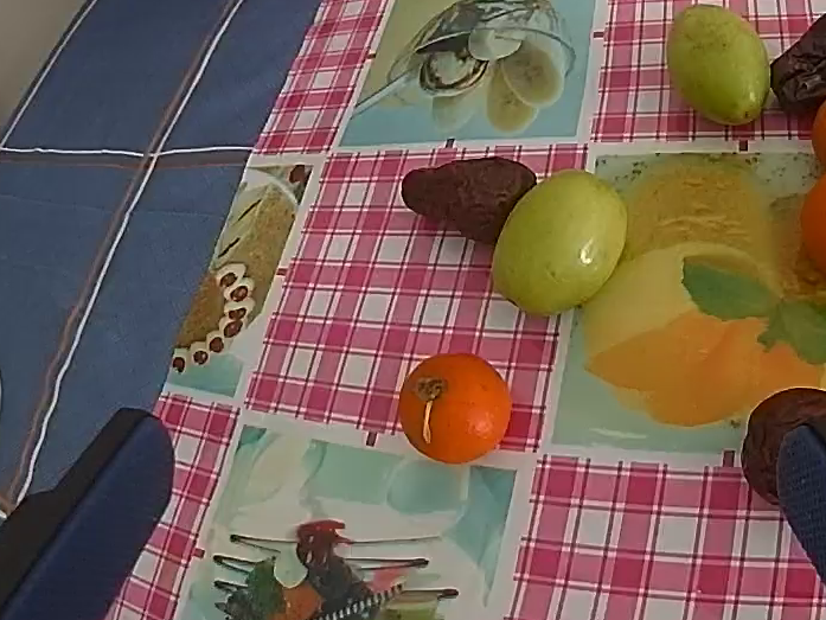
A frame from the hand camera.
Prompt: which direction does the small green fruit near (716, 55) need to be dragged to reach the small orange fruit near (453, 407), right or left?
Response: Left

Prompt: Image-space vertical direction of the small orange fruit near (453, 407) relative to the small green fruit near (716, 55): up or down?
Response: Down

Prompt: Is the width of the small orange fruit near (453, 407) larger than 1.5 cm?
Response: Yep

